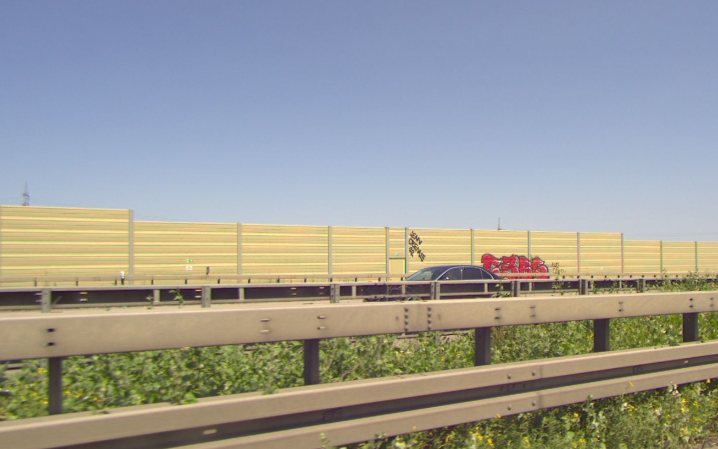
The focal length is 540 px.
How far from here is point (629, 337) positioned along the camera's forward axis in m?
5.55

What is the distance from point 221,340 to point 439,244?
31.2 meters

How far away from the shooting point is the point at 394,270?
1088 inches

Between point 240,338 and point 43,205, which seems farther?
point 43,205

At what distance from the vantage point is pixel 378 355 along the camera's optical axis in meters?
4.09

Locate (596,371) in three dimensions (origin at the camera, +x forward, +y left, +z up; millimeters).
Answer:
(3950, -1792, -1066)

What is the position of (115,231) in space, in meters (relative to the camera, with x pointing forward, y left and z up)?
(25.18, 11.00, -0.31)

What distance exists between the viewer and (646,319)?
5514mm

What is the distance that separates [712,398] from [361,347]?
9.87 feet

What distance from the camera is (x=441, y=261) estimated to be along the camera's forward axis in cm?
3361

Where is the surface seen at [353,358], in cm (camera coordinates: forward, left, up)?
(411, 4, -98)

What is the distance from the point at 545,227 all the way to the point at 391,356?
36144 mm

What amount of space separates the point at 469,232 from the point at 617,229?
48.7 feet

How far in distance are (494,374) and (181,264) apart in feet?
81.9

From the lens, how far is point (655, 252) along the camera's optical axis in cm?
4364

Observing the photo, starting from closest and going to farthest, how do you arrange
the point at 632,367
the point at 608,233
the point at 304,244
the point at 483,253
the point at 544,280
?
the point at 632,367 < the point at 544,280 < the point at 304,244 < the point at 483,253 < the point at 608,233

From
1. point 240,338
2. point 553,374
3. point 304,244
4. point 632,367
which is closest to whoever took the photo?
point 240,338

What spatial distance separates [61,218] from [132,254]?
3167 mm

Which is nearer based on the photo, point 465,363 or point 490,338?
point 465,363

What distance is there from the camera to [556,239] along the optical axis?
38.3 m

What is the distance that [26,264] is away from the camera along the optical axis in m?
23.6

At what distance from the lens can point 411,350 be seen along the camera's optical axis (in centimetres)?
463

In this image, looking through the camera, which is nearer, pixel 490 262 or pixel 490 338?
pixel 490 338
